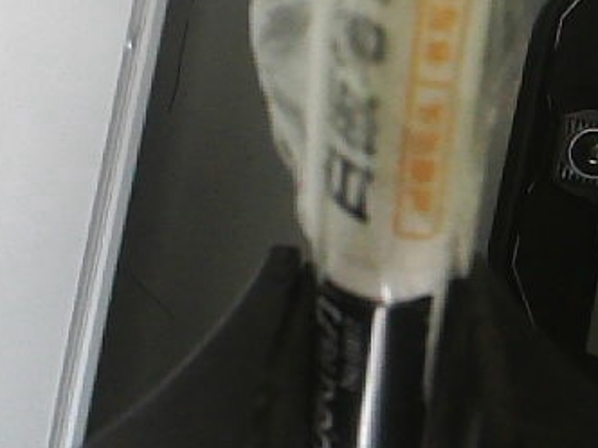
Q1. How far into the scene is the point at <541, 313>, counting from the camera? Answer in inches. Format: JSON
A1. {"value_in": 36.2}

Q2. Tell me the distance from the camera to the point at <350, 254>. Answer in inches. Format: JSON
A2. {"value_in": 3.6}

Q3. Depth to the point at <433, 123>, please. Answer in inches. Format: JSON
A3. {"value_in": 3.2}

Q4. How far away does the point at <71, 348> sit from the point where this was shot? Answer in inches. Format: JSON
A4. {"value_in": 15.5}

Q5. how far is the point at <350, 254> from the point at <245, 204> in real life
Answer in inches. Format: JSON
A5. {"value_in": 38.5}

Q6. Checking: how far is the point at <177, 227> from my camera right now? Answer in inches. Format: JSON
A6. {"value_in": 42.6}

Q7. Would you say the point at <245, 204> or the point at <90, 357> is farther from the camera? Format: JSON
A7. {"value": "point at <245, 204>"}

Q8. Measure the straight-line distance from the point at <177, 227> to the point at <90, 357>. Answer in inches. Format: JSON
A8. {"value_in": 27.0}

